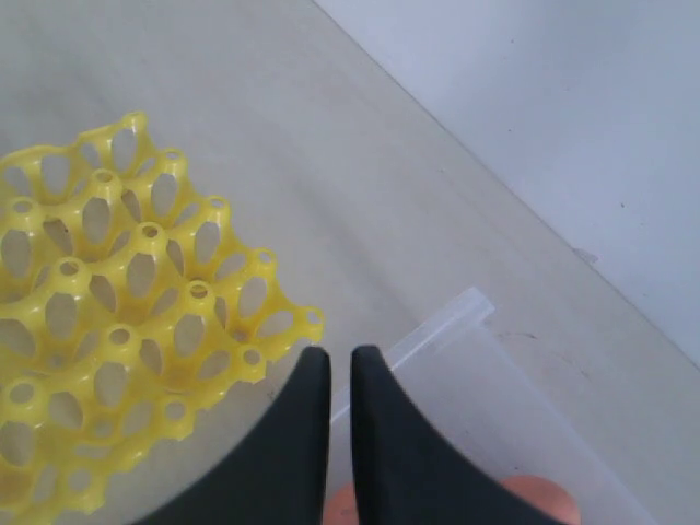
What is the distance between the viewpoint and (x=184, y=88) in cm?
48.3

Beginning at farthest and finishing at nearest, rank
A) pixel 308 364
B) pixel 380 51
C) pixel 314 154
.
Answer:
pixel 380 51 → pixel 314 154 → pixel 308 364

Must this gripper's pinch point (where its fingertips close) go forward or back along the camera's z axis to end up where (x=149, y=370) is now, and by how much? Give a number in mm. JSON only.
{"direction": "forward", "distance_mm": 182}

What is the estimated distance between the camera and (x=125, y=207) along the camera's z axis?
1.141ft

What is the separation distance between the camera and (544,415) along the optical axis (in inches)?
15.63

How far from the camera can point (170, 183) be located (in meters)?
0.38

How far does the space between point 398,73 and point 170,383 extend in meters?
0.41

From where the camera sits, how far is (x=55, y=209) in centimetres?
33.3

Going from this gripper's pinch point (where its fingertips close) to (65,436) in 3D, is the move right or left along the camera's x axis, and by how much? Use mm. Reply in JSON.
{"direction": "left", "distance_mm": 140}

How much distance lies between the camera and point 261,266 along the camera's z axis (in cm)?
34.7

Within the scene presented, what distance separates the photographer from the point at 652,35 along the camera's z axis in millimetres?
397

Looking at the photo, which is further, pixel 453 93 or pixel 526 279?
pixel 453 93

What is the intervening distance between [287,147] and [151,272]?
0.620ft

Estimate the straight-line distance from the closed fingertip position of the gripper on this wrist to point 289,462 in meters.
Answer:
0.05

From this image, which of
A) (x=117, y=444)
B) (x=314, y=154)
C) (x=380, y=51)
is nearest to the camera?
(x=117, y=444)

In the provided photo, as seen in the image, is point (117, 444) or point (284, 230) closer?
point (117, 444)

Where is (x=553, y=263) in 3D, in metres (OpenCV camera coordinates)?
(0.190, 0.021, 0.500)

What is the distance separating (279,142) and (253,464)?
0.43 metres

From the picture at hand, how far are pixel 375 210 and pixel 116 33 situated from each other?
28.7 centimetres

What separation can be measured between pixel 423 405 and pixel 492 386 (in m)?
0.06

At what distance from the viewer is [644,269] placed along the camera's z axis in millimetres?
477

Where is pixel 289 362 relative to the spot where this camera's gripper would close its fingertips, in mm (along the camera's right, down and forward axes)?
(-39, 50, 240)

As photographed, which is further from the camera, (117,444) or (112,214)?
(112,214)

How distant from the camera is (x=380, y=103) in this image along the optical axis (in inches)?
22.21

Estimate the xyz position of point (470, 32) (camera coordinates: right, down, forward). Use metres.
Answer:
(0.114, -0.193, 0.503)

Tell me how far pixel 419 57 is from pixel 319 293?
293mm

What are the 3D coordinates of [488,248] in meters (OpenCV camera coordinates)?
(0.126, 0.007, 0.484)
